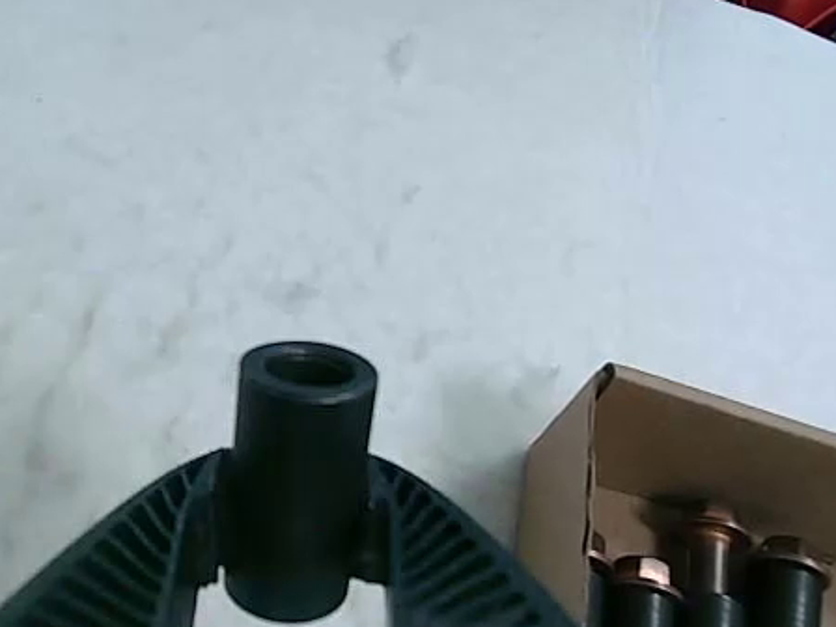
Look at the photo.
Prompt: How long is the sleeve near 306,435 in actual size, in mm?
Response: ~42 mm

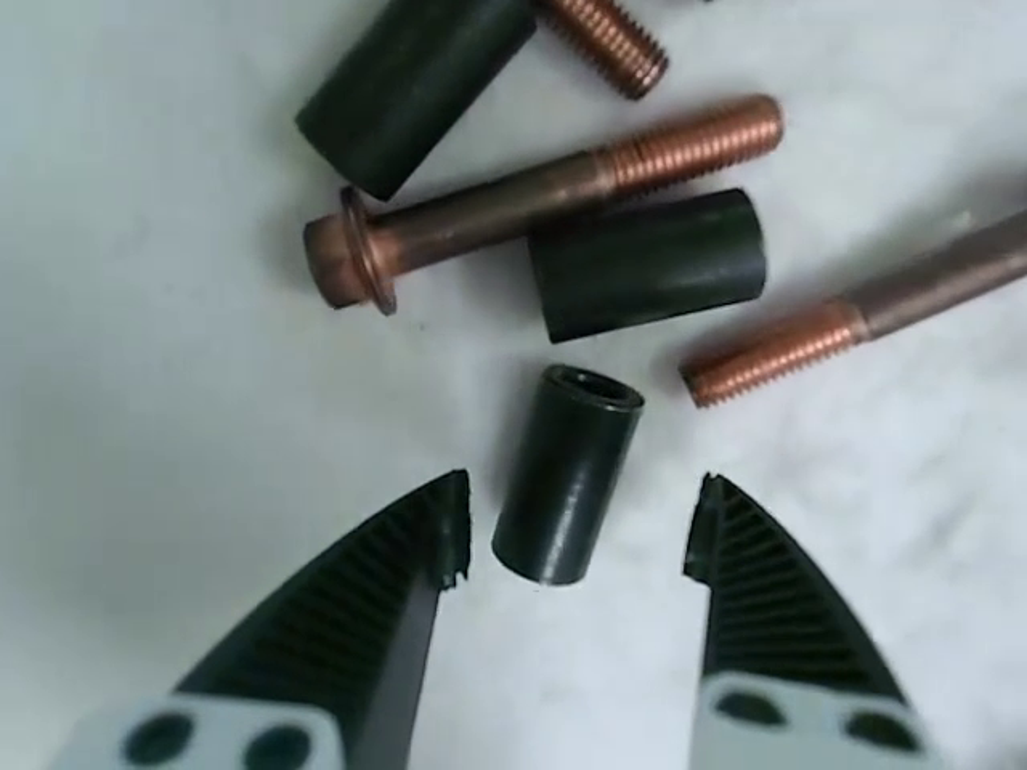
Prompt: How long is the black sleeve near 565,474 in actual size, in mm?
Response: ~39 mm

